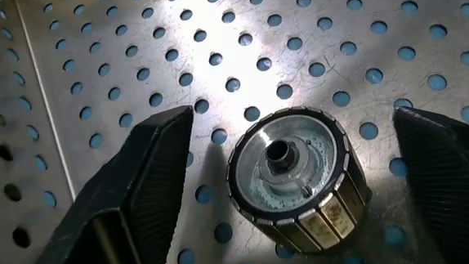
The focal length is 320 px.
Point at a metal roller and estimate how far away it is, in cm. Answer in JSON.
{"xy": [297, 184], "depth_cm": 8.4}
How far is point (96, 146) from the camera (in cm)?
12.9
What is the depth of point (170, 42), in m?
0.145
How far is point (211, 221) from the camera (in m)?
0.107
